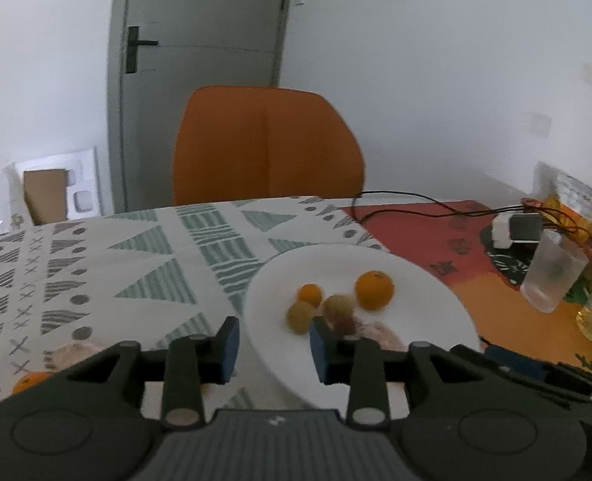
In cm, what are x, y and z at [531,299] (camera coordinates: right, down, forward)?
(35.2, 8.4, 37.2)

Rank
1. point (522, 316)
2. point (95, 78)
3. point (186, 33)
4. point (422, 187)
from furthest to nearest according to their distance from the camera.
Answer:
1. point (186, 33)
2. point (95, 78)
3. point (422, 187)
4. point (522, 316)

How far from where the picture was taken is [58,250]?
0.304 metres

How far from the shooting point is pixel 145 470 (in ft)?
0.128

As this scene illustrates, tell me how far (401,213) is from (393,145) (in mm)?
548

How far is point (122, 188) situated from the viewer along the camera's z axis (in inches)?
57.62

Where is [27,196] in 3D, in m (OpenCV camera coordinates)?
(-1.318, -0.229, 1.138)

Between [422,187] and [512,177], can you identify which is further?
[422,187]

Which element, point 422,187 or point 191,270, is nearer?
point 191,270

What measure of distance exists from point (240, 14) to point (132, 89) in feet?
2.172

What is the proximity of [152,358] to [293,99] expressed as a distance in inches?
30.66

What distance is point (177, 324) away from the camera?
0.827 ft

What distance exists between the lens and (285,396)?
0.214 metres

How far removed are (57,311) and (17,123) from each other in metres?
1.492

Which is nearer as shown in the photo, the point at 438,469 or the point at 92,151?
the point at 438,469

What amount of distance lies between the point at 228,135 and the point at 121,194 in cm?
111.7

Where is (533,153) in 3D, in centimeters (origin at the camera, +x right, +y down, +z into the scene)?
(58.4, -21.3, 59.4)

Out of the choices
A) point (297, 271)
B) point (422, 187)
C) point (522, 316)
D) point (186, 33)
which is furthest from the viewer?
point (186, 33)

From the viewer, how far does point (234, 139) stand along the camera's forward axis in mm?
674

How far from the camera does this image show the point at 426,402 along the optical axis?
62 millimetres

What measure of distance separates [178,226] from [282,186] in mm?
416

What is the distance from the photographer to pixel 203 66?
136.5 centimetres

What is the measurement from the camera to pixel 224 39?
1.337 metres
